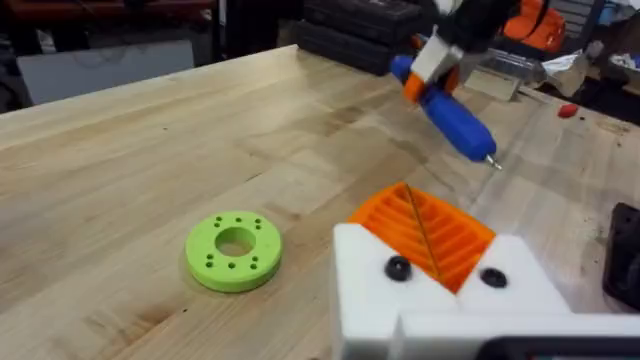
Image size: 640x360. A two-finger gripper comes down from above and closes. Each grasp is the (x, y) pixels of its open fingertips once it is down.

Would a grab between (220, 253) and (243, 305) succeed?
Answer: No

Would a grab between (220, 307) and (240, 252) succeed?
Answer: Yes

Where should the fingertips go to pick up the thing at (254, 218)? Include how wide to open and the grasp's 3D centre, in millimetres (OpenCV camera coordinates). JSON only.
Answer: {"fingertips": [[235, 254], [290, 252]], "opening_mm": 53, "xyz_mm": [-52, 68, 355]}

